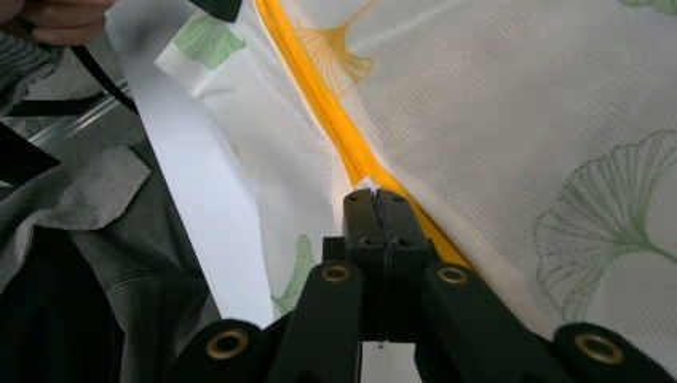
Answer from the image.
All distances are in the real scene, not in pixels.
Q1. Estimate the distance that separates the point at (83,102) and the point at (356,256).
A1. 140.7 centimetres

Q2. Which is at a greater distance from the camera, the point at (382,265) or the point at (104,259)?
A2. the point at (104,259)

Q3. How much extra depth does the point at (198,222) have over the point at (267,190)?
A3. 3.3 centimetres

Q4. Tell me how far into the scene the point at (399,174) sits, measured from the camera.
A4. 16.2 centimetres

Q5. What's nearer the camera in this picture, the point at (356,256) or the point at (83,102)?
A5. the point at (356,256)

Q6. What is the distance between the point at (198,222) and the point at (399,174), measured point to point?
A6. 13.2 centimetres

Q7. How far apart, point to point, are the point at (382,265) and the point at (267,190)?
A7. 11.9 centimetres

